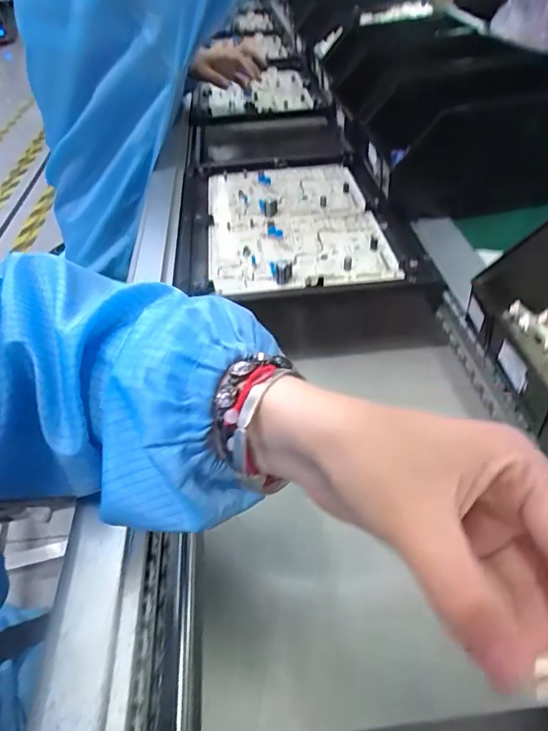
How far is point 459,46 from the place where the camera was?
665 millimetres

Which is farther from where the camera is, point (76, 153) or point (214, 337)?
point (76, 153)

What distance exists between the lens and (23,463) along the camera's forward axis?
0.866ft

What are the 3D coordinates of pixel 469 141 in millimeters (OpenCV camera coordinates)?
(196, -224, 465)

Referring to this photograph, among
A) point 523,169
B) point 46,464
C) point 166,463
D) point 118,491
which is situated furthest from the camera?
point 523,169

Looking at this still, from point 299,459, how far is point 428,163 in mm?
417

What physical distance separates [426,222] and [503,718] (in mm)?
466

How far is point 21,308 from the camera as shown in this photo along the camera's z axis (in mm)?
269

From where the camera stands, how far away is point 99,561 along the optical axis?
0.270m

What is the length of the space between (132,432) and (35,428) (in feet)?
0.213

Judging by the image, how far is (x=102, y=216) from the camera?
2.465 ft

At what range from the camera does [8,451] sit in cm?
25.7

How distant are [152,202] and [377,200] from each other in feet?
1.085

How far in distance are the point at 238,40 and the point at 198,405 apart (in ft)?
4.537

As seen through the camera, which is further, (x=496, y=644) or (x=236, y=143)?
(x=236, y=143)

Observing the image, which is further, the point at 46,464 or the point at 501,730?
the point at 46,464

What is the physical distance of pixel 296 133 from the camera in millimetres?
1020

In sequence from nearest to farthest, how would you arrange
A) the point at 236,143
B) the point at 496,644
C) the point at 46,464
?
the point at 496,644, the point at 46,464, the point at 236,143

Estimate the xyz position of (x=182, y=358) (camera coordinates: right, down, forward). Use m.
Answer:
(-0.042, -0.003, 0.212)

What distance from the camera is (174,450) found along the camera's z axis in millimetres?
209

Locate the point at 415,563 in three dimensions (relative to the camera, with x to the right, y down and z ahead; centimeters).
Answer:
(4.2, 5.8, 13.7)

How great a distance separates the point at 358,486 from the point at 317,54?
3.157ft

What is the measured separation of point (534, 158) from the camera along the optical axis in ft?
1.644
